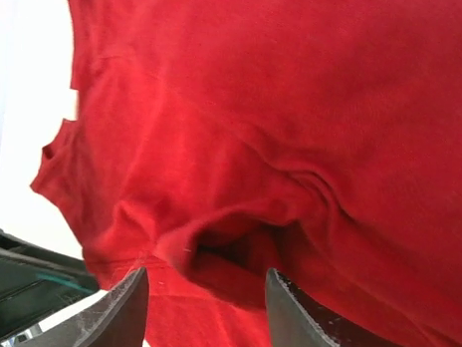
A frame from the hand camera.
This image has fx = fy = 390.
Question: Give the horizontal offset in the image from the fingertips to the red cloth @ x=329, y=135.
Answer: About 4.9 cm to the right, I think.

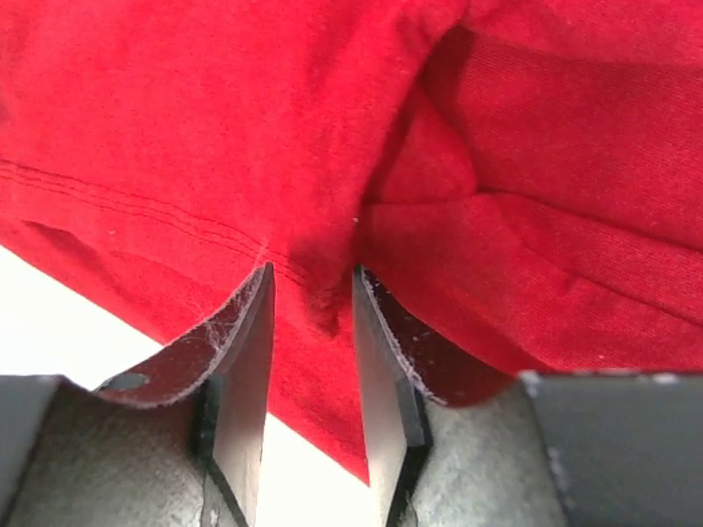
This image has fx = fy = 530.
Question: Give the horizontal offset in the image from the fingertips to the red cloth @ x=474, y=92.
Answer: About 4.1 cm to the right, I think.

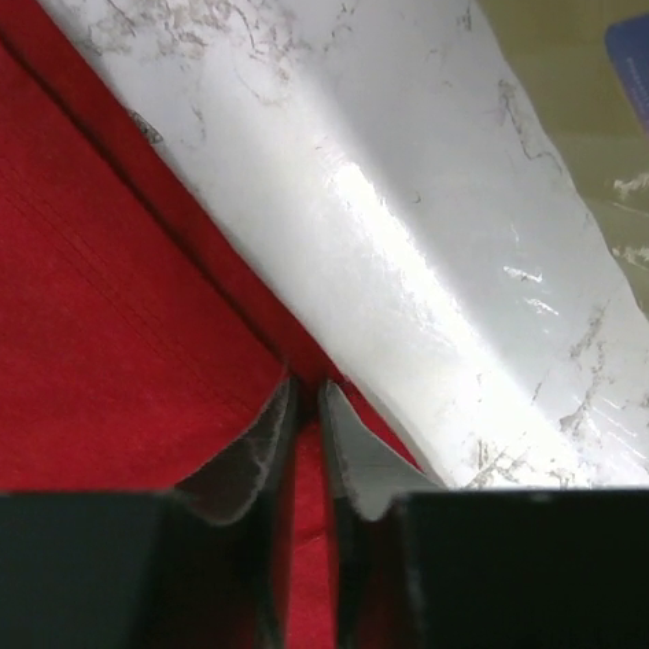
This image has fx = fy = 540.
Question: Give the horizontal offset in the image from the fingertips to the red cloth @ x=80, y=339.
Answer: About 6.0 cm to the left, I think.

